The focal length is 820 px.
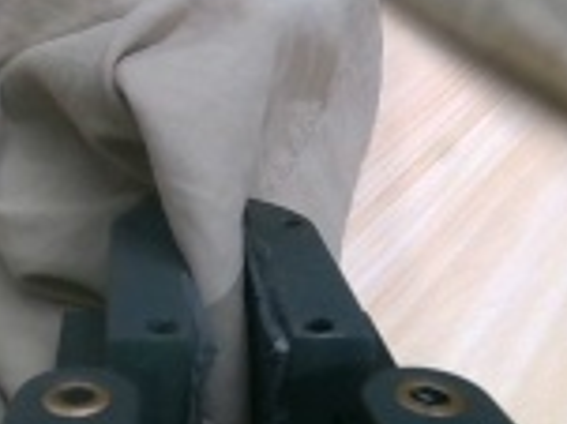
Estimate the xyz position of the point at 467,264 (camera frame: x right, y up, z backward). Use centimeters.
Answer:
(3.9, -1.2, -19.0)

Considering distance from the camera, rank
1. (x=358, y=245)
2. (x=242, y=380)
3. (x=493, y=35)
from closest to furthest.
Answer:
(x=242, y=380), (x=358, y=245), (x=493, y=35)

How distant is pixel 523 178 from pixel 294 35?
0.382 feet

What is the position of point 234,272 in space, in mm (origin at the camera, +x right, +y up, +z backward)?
(-6, -7, -93)

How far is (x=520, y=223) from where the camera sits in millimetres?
210

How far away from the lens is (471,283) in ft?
0.615

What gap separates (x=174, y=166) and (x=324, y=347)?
0.032m

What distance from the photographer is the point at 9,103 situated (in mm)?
108

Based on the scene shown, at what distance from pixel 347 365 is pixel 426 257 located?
0.111 meters

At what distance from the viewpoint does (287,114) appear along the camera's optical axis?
0.126 meters

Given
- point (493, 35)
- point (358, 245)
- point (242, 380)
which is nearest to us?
point (242, 380)

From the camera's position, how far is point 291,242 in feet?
0.313

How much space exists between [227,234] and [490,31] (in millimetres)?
171

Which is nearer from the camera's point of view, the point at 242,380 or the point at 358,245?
the point at 242,380

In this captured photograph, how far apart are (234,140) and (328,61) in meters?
0.038

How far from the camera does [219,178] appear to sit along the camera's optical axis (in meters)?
0.099

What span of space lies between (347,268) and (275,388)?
0.311 feet

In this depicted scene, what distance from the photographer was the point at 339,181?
14.2 centimetres

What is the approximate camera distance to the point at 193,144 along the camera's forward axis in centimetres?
9.9

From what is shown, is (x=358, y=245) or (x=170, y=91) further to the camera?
(x=358, y=245)

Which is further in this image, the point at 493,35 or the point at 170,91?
the point at 493,35

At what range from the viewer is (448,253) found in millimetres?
189

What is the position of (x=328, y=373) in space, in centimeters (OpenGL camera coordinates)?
(0.4, -1.5, -7.7)
